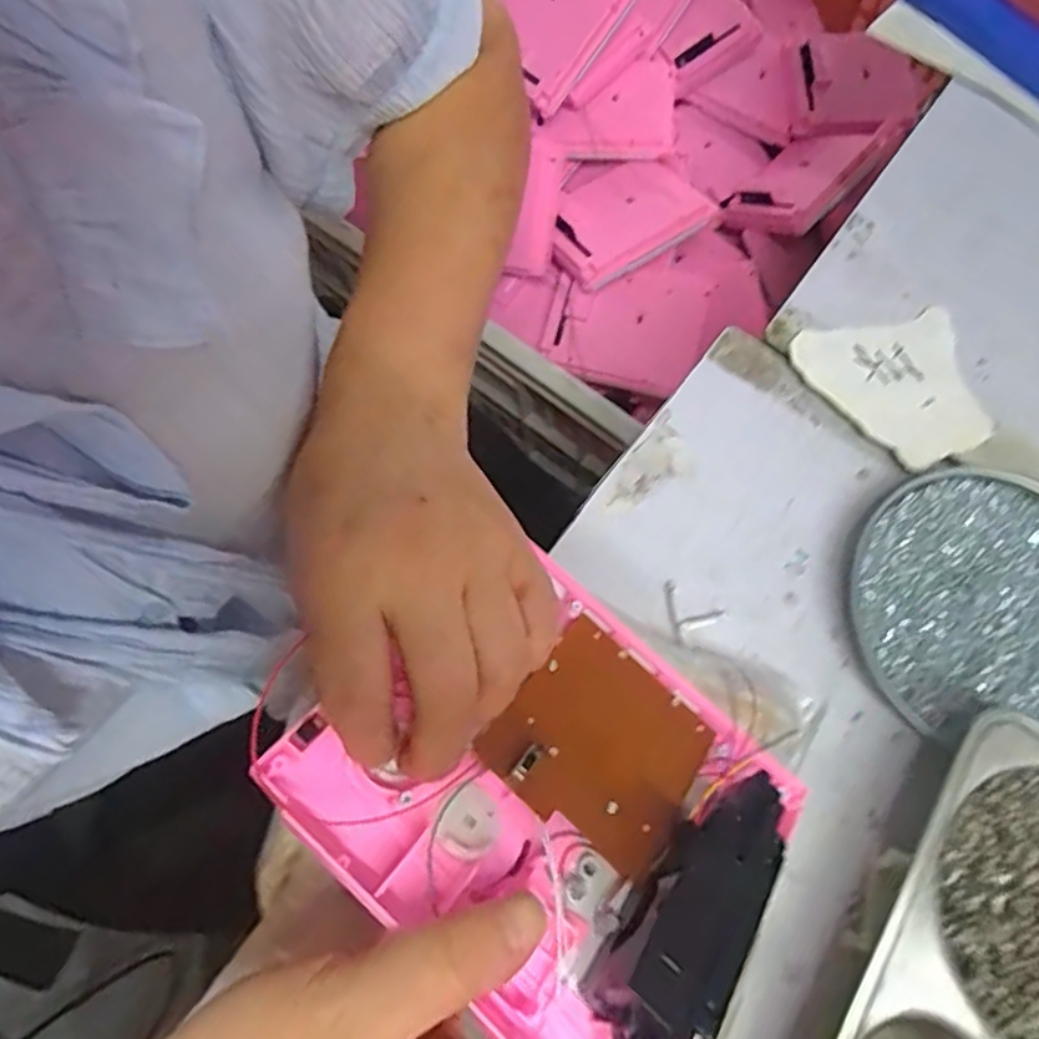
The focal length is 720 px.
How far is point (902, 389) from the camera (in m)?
0.394
